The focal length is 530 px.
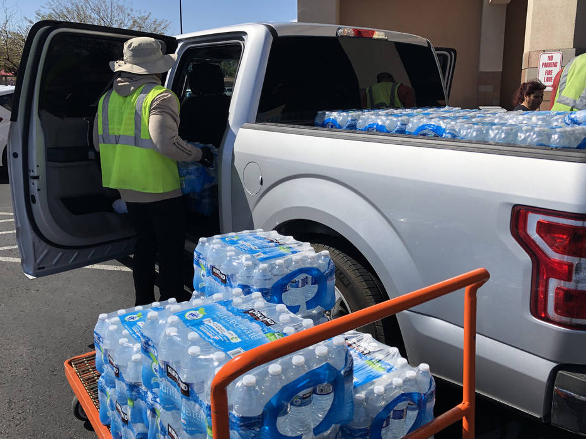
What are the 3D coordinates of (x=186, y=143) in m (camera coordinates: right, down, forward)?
(-0.69, -0.49, 3.43)

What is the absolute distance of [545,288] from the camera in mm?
1867

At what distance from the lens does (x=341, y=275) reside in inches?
106

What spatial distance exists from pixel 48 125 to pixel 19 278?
198cm

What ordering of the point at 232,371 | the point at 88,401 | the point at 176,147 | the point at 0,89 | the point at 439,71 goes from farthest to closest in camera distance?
the point at 0,89 → the point at 439,71 → the point at 176,147 → the point at 88,401 → the point at 232,371

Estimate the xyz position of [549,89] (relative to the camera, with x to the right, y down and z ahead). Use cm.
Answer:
(432, -219, 895)

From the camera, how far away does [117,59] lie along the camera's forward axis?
428 centimetres

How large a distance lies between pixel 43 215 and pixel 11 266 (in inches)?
83.7

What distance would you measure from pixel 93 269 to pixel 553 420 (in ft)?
15.5

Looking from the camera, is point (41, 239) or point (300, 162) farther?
point (41, 239)

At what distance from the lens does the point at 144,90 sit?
336 centimetres

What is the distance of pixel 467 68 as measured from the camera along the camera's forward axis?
14.5m

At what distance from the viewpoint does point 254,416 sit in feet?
5.17

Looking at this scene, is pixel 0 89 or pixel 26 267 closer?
pixel 26 267

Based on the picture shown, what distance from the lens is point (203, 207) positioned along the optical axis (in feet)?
13.8

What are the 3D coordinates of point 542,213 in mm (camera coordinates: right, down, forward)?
(864, -21, 1834)

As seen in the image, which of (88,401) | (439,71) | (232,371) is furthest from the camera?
(439,71)

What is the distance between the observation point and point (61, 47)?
376 centimetres

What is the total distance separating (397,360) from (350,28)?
2.68 meters

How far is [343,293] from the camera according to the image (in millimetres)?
2692

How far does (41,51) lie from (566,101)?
411 centimetres

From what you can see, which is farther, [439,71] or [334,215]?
[439,71]

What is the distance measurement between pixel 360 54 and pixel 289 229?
169cm
